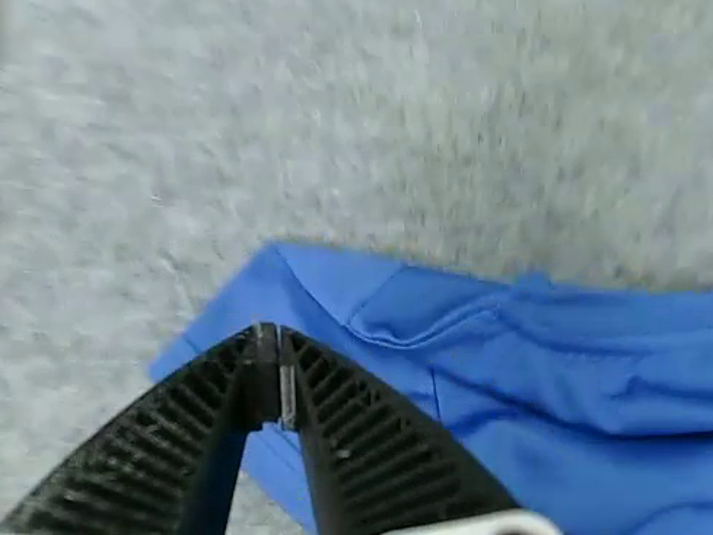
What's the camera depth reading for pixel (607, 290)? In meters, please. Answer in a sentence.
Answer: The estimated depth of pixel (607, 290) from the camera is 0.260 meters.
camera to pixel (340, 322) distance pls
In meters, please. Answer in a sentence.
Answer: From the lens, pixel (340, 322) is about 0.237 meters away.
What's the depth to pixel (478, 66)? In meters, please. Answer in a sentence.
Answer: From the lens, pixel (478, 66) is about 0.259 meters away.
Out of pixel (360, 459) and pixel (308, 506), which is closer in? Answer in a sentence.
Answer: Between pixel (360, 459) and pixel (308, 506), the one closer to the camera is pixel (360, 459).
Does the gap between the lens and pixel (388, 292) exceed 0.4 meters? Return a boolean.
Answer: false
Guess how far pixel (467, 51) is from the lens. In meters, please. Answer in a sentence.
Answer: From the lens, pixel (467, 51) is about 0.258 meters away.
